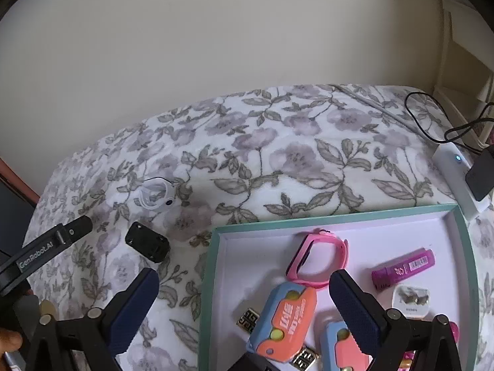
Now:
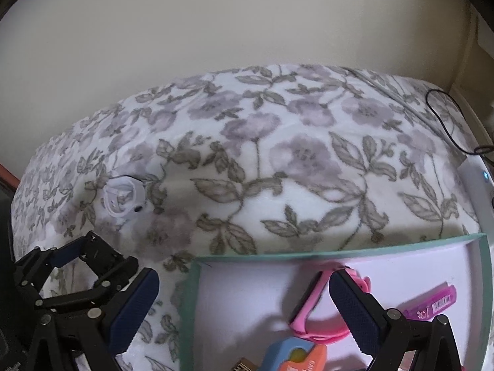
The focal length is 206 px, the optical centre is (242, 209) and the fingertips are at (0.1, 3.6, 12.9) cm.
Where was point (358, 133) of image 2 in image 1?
[339, 137]
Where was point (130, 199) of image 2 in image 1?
[161, 197]
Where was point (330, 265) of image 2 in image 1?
[316, 231]
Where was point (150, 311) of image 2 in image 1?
[177, 280]
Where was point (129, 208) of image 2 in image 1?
[160, 203]
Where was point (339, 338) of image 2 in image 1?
[326, 286]
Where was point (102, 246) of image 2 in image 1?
[148, 232]
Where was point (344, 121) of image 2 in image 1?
[328, 129]
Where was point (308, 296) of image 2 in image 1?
[299, 251]
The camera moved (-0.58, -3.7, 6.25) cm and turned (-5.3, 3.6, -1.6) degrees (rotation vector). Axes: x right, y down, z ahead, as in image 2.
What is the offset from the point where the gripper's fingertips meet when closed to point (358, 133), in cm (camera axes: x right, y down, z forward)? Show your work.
Same point in image 1: (339, 137)
Lens distortion: too large to triangulate
Depth by eye ≈ 19.6 cm
Right of the camera ≈ 13.2 cm
Down from the camera ≈ -8.7 cm
From the fingertips = (right, down, depth) - fingertips = (13.2, -8.7, 19.6) - (0.1, 3.6, 12.9) = (13.1, -12.3, 6.7) cm
Between the fingers? no
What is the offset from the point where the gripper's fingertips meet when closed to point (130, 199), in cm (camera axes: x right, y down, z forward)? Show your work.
Same point in image 1: (161, 197)
Lens distortion: noticeable, but triangulation still works here
Without the rotation = (161, 197) rotated by (5.3, -3.6, 1.6) degrees = (145, 175)
Disparity in y = 175 - 199 = -24 px
Pixels from centre = 175 - 209 = -34 px
Depth = (focal length × move down - pixels from centre × move ahead) / disparity = (206 × (-3.7) - (-34) × 6.25) / (-24) = (-762.2 - (-212.5)) / (-24) = -549.7 / (-24) = 22.9 cm
Right of the camera ≈ -14.0 cm
Down from the camera ≈ -1.2 cm
From the fingertips = (right, down, depth) - fingertips = (-14.0, -1.2, 22.9) - (0.1, 3.6, 12.9) = (-14.1, -4.8, 10.0) cm
Between the fingers? no
